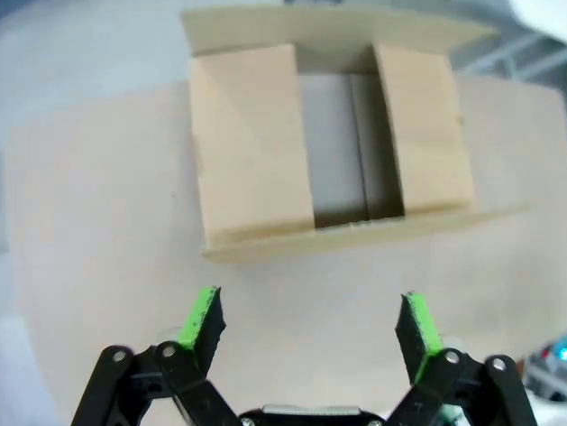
From the camera, how far is the box at <330, 150>? Answer: 48.2 centimetres
I'd like the distance from the camera to the spot at <161, 134>. Answer: 45.2 centimetres
Please report the distance between the lens and the spot at <275, 217>. Answer: 35.7 centimetres
The spot at <280, 411> is less than 10 centimetres from camera, true? (yes/no) Answer: Yes
distance camera the spot at <382, 291> Answer: 49.6 centimetres
How far does the spot at <12, 176> lie from the point of view of this shot? Answer: 41.6 centimetres
depth of the spot at <79, 280> Answer: 43.4 centimetres
what depth is the spot at <352, 32> at Answer: 33.1 centimetres
